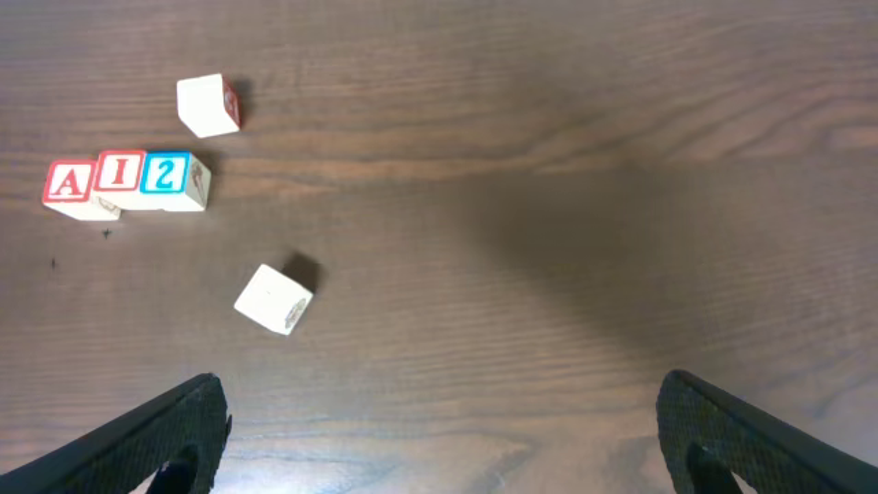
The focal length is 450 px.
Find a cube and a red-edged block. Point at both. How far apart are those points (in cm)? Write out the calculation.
Cube: pixel (272, 302), depth ≈ 26.2 cm
Red-edged block: pixel (69, 196), depth ≈ 27.9 cm
Difference in the image plane ≈ 15.0 cm
Depth difference = 27.9 − 26.2 = 1.7 cm
Straight-line distance = √(difference in the image plane² + depth difference²) = √(15.0² + 1.7²) = 15.1 cm
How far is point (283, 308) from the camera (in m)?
0.261
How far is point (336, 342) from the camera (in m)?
0.285
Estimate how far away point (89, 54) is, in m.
0.346
